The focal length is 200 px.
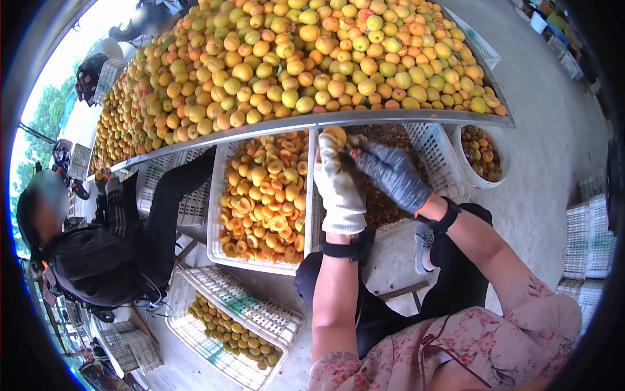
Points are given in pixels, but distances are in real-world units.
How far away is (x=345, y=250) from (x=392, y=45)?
46.1 centimetres

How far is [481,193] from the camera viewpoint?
66.0 cm

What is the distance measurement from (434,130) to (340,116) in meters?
0.364

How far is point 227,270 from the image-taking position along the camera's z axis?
0.809 metres

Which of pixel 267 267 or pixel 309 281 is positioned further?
pixel 267 267

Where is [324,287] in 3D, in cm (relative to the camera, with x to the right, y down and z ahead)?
(1.2, 15.9, 28.6)

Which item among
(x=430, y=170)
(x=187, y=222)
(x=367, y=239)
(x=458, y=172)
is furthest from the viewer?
(x=187, y=222)

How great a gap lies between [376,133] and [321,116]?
484 millimetres

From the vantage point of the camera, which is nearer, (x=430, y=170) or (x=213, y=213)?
(x=213, y=213)

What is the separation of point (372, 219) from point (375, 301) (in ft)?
1.161

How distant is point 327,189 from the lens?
280 mm

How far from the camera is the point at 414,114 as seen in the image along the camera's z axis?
0.363 metres

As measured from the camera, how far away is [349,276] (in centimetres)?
28.5

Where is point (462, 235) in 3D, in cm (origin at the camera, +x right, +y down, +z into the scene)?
(22.8, 7.7, 24.4)

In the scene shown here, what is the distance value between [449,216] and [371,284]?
0.571 m

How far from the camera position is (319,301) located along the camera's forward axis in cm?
28.6

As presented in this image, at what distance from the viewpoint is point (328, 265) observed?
0.945 ft

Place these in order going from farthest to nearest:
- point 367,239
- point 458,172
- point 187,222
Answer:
point 187,222
point 458,172
point 367,239

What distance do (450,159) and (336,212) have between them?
0.468 m

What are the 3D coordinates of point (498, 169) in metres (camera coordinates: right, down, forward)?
(0.637, -0.056, 0.481)

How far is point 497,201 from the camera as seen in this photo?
0.626 metres

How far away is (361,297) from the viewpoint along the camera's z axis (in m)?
0.342

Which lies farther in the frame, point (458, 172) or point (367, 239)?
point (458, 172)
